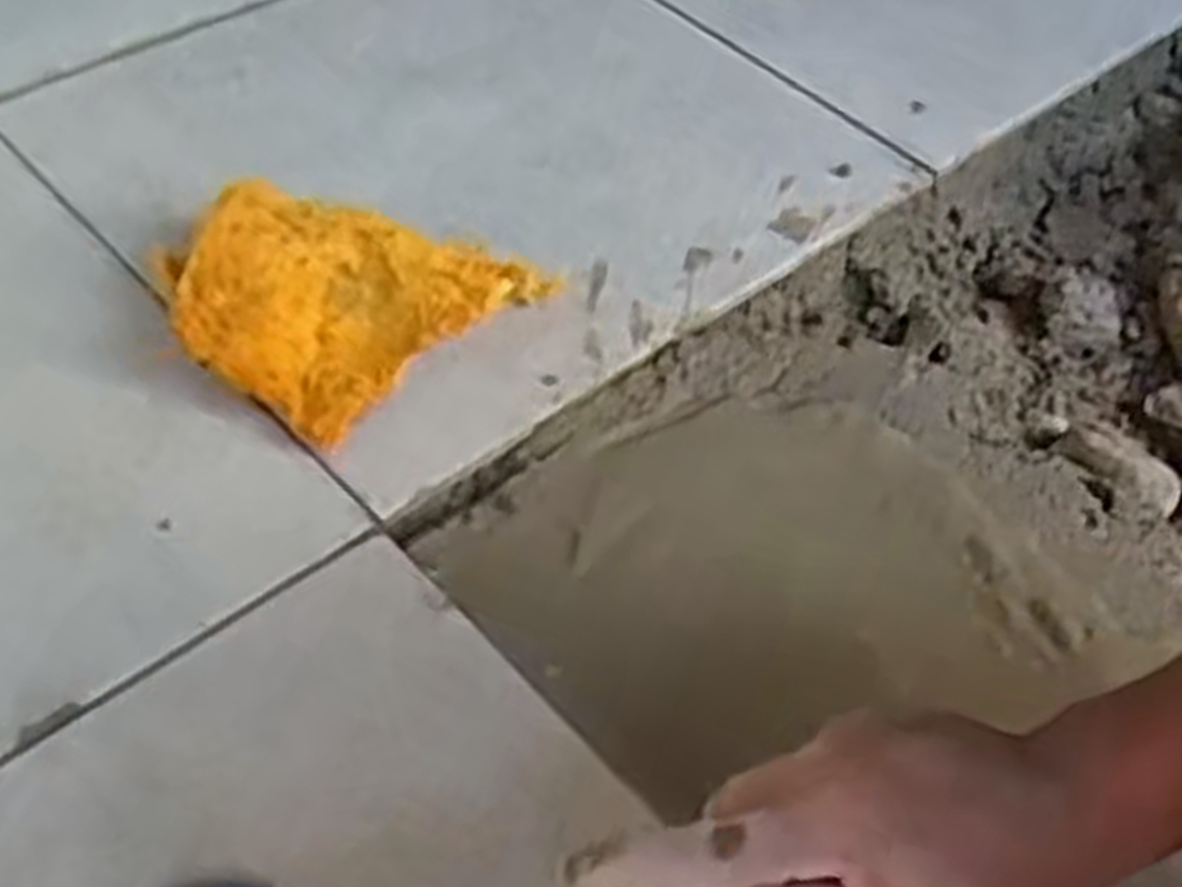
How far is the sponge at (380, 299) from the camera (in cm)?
65.3
